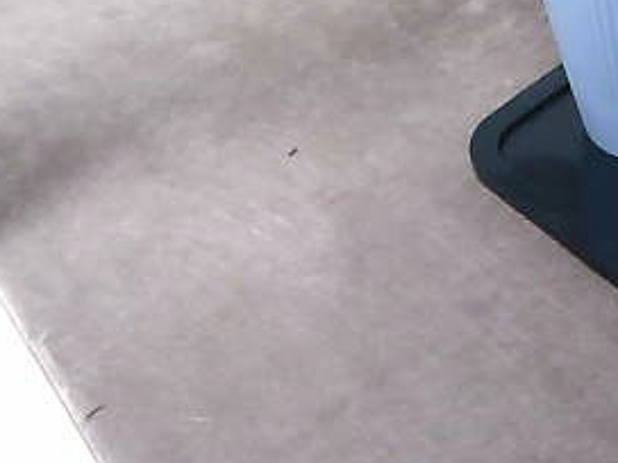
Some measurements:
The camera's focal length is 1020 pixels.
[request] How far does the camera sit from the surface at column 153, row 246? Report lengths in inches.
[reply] 18.9 in
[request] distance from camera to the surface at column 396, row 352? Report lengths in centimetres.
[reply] 39.8 cm
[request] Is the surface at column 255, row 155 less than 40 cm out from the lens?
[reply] no
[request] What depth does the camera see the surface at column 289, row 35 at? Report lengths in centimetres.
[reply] 55.7 cm
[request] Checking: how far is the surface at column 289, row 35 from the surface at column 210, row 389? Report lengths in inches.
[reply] 8.8 in
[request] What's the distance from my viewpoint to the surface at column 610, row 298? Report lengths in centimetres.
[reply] 38.5 cm
